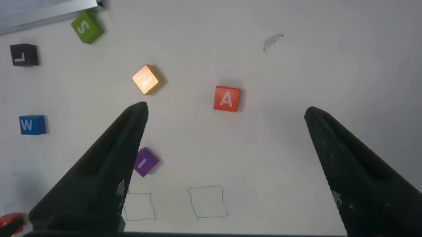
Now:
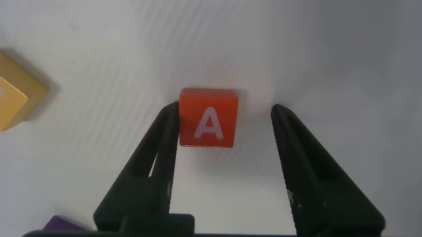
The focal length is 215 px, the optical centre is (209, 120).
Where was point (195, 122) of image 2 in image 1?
[221, 98]
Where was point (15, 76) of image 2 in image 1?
[155, 74]
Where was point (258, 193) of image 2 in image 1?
[250, 147]
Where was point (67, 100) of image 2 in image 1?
[169, 87]
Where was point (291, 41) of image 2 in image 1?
[265, 69]
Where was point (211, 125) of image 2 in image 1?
[227, 100]
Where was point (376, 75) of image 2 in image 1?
[306, 87]
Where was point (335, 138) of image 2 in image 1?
[290, 118]
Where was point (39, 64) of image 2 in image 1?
[163, 72]
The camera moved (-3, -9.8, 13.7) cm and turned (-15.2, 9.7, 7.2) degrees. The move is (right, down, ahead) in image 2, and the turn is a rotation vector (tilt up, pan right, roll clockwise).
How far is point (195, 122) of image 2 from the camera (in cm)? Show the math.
In image 1: (221, 98)
Lens distortion: small
With the camera's turn undone = (221, 98) rotated by (15.2, -9.7, -7.2) degrees = (177, 38)
Parallax in y = 38 - 122 = -84 px
Pixels from centre = 38 - 120 = -82 px
Depth = (focal length × move down - pixels from centre × move ahead) / parallax = (215 × (-9.8) - (-82) × 13.7) / (-84) = (-2107 - (-1123.4)) / (-84) = -983.6 / (-84) = 11.7 cm
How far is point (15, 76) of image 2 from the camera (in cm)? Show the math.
In image 1: (155, 74)
Lens distortion: small
With the camera's turn undone = (155, 74) rotated by (15.2, -9.7, -7.2) degrees = (96, 15)
Parallax in x = 96 - 15 = 81 px
Pixels from centre = 96 - 209 = -113 px
Depth = (focal length × move right - pixels from centre × move ahead) / parallax = (215 × (-3) - (-113) × 13.7) / 81 = (-645 - (-1548.1)) / 81 = 903.1 / 81 = 11.1 cm
